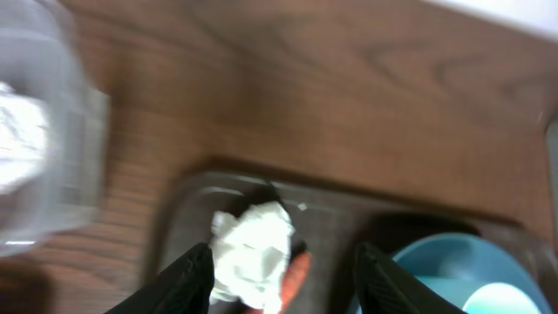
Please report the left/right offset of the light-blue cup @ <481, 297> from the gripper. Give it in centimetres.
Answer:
13.3 to the right
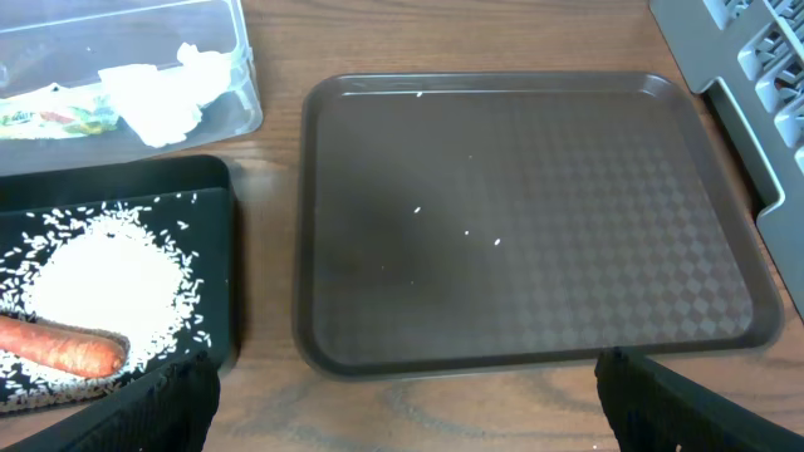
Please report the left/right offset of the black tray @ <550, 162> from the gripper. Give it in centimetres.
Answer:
14.4 to the right
